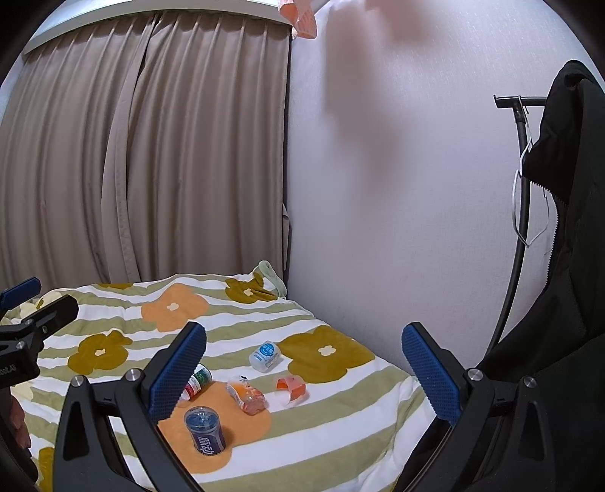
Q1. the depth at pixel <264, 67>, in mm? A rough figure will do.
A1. approx. 1185 mm

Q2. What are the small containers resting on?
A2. The bed's striped, flowered cover

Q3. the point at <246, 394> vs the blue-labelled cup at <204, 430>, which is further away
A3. the point at <246, 394>

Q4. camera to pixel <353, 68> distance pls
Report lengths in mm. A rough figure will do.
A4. approx. 867 mm

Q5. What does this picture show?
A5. A bedroom seen past black gripper arms with blue pads, with several small containers lying on a striped, flowered bed, beige curtains behind it and a black garment on a stand to the right.

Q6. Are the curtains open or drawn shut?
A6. Drawn shut

